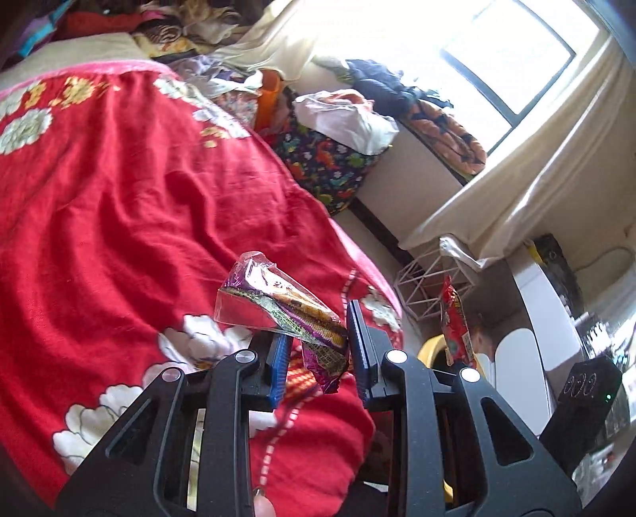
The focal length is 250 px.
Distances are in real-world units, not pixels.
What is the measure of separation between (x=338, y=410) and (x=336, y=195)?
1083 millimetres

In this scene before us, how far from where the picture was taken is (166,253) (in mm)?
164

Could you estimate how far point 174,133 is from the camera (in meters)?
0.258

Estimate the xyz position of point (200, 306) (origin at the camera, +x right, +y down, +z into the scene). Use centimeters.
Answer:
(-9.0, 4.1, 17.1)

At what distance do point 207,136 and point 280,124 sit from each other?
129.6 cm

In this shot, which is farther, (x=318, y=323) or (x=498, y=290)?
(x=498, y=290)

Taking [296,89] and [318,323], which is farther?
[296,89]

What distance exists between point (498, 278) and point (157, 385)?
156.7cm

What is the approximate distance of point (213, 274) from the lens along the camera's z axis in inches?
7.61

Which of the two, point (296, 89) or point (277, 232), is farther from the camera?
point (296, 89)

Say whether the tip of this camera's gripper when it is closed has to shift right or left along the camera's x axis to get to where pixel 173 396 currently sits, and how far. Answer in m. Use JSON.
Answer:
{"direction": "left", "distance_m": 0.043}

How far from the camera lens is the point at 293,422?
149mm

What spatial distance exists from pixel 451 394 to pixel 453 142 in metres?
1.427

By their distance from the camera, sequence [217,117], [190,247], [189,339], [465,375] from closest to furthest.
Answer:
1. [465,375]
2. [189,339]
3. [190,247]
4. [217,117]

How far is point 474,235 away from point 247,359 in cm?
135.3

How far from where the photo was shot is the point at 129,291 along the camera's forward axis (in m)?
0.136

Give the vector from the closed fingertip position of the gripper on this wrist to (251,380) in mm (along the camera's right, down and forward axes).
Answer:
(-21, 7, -60)

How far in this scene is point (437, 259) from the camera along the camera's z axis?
1.134m

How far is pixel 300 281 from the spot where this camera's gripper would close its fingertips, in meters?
0.128

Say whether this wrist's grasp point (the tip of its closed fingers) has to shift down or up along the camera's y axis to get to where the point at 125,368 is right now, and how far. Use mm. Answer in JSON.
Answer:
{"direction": "down", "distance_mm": 37}

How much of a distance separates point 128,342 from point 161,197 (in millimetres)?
137

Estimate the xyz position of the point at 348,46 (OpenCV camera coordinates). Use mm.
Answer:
(226, -1496, 1291)

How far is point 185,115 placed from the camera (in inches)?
11.68

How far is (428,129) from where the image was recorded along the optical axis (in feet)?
3.754

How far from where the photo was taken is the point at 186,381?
0.217 ft

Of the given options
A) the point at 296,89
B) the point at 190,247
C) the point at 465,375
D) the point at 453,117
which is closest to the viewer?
the point at 465,375

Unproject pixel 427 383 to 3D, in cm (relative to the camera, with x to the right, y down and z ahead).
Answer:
(3.5, 4.1, 6.4)
